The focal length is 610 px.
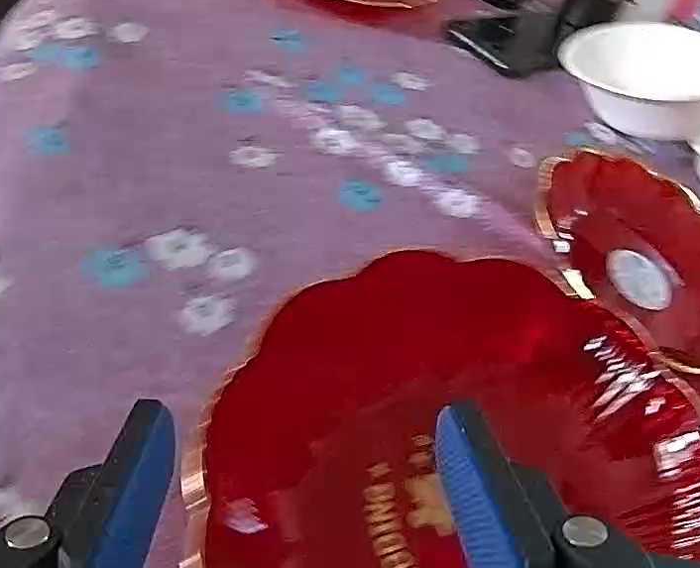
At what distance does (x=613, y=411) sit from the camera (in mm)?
239

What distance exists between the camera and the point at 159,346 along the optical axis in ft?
0.759

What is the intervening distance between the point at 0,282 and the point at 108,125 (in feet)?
0.368

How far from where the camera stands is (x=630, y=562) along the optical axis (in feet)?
0.233

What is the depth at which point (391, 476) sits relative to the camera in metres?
0.222

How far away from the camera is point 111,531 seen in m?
0.081

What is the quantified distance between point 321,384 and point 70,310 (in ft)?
0.344

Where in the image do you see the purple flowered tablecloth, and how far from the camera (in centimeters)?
(131, 178), 27.9 centimeters

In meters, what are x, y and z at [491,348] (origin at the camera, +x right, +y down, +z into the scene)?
(0.059, 0.027, 0.250)

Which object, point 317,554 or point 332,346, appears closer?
point 317,554

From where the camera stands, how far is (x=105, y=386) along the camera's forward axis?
0.213 m

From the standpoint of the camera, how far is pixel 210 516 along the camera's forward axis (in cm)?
16.4

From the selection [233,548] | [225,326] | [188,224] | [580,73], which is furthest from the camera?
[580,73]

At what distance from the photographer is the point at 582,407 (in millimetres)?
245

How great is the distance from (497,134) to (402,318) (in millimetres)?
205

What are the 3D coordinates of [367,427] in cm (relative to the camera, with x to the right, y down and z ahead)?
(0.7, 5.5, 22.7)

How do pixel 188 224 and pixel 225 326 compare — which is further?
pixel 188 224

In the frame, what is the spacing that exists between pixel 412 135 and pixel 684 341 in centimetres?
20.7
